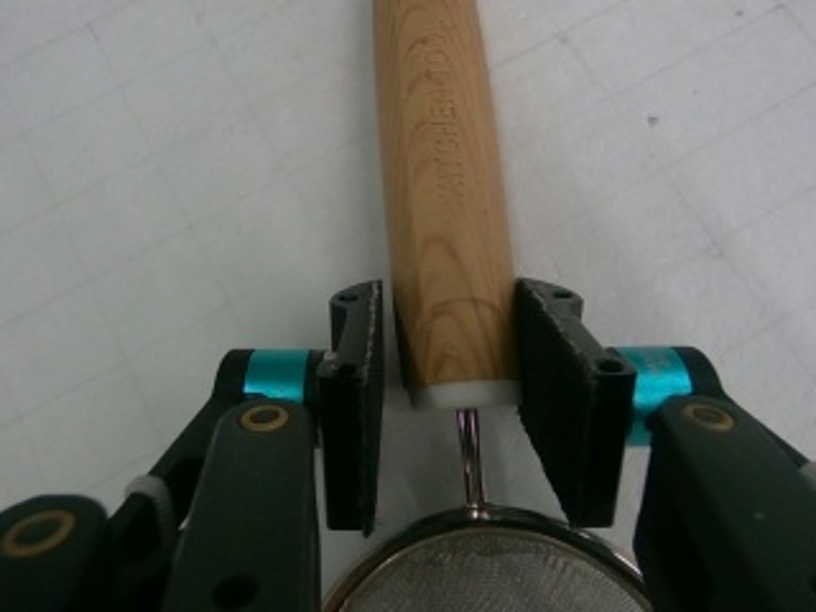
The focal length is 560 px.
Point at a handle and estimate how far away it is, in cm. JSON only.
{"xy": [450, 258], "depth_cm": 8.6}
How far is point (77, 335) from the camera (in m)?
0.115
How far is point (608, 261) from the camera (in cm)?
11.6
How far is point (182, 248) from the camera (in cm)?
11.9
